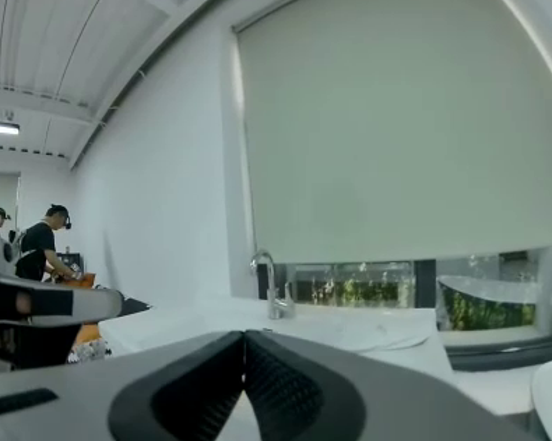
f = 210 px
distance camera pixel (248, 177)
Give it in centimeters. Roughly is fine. about 107 centimeters
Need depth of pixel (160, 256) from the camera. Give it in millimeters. about 1186 millimeters
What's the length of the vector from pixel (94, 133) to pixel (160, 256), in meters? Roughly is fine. about 2.59 meters
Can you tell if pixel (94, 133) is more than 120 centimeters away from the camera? yep
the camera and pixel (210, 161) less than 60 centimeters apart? nope
